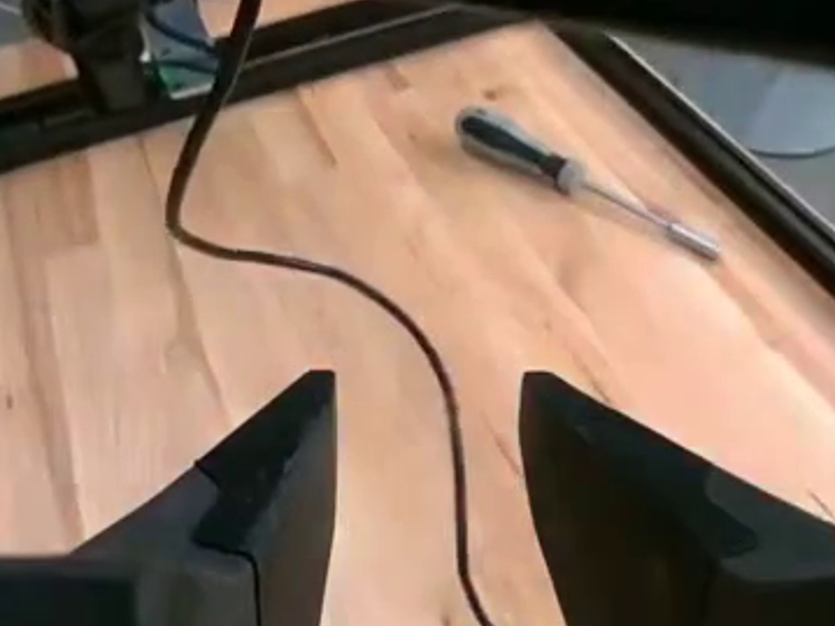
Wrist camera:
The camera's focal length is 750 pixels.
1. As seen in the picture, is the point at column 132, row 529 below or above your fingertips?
below
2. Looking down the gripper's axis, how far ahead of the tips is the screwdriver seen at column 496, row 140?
17 in
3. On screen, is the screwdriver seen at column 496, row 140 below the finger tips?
no
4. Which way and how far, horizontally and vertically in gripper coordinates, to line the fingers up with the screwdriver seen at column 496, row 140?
right by 3 in, down by 2 in
